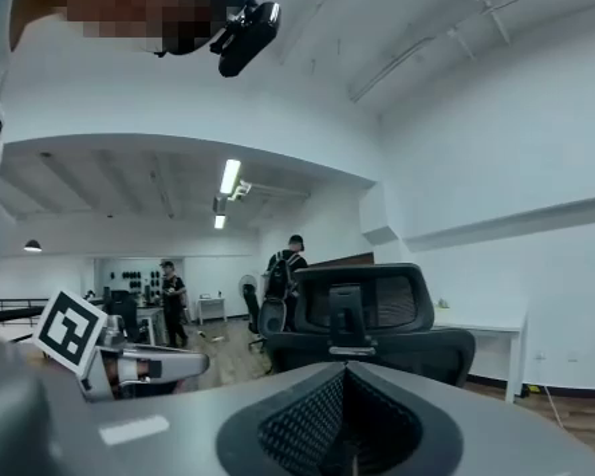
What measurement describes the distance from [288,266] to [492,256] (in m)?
2.078

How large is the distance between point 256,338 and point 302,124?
3.698 m

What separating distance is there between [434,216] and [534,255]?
3.028 feet

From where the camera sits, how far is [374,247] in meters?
2.279

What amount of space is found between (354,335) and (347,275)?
11.7cm

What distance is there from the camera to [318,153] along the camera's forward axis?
1.822 m

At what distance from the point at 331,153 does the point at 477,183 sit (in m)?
1.334

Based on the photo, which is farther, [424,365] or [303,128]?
[303,128]

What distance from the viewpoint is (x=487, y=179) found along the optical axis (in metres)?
1.157

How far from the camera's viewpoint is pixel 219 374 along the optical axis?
7.385 ft

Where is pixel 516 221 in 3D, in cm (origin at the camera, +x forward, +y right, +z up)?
(100.5, 165.9, 19.9)

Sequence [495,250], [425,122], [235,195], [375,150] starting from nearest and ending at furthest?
[495,250]
[425,122]
[375,150]
[235,195]

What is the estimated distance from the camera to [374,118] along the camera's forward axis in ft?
7.538

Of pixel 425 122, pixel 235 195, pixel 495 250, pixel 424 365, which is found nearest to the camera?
pixel 424 365

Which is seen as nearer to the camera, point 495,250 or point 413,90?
point 495,250

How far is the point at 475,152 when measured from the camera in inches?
49.11

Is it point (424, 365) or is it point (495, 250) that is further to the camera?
point (495, 250)

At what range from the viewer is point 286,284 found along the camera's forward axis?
2306mm

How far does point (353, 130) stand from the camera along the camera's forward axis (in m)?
2.082

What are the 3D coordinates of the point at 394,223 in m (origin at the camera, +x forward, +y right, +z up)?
(1.954, 1.000, 0.176)

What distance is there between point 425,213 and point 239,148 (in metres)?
1.729

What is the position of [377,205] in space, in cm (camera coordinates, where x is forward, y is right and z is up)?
(207.9, 84.7, 36.8)

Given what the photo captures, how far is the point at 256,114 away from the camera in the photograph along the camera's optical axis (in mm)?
1629
